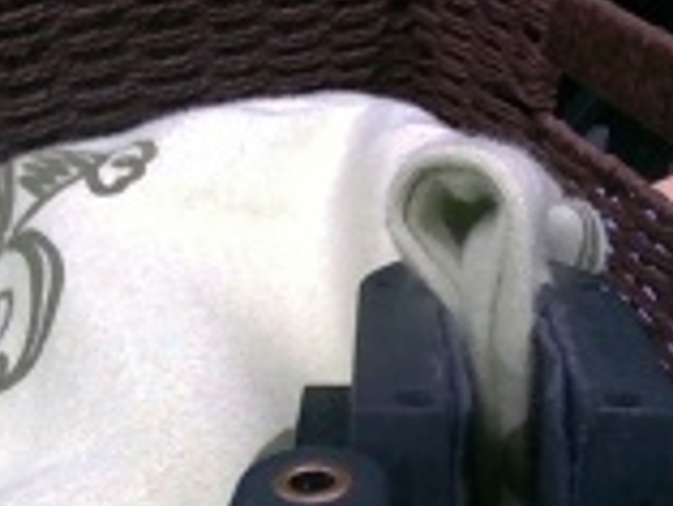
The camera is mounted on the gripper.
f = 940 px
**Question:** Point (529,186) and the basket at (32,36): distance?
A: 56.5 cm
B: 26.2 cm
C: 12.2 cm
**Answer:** B

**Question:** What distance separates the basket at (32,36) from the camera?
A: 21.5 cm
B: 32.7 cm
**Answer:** B

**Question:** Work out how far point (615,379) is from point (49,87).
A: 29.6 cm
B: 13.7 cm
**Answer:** A

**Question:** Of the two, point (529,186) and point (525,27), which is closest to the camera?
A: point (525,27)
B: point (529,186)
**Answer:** B

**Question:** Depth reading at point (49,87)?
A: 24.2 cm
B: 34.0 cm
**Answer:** B

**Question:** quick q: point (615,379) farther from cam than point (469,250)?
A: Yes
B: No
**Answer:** B

